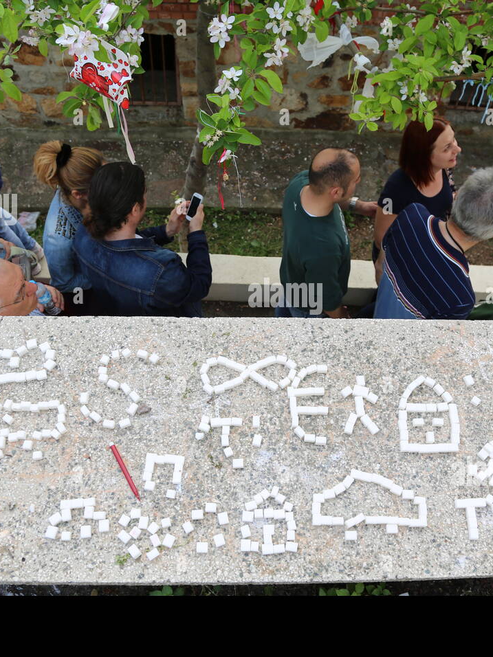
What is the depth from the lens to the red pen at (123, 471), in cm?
184.8
